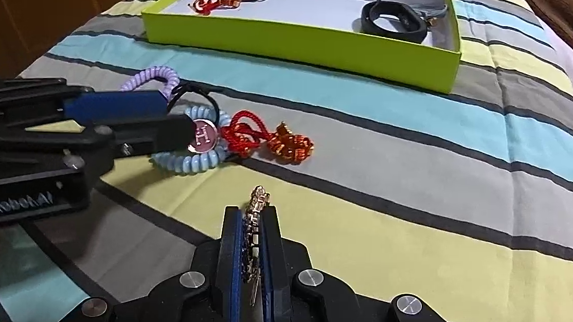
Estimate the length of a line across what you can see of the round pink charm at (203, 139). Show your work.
True size ≈ 2.0 cm
Endpoints: (201, 153), (207, 120)
Size in pixels = sqrt((207 - 201)^2 + (153 - 120)^2) = 34 px
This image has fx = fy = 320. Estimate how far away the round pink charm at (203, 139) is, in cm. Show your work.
Depth = focal length * true size / size in pixels = 320 * 2.0 / 34 = 18.8 cm
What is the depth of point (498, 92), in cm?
17.9
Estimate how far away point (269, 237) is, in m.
0.092
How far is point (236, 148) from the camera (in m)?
0.168
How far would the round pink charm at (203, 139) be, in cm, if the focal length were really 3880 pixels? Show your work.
Depth = focal length * true size / size in pixels = 3880 * 2.0 / 34 = 228.2 cm
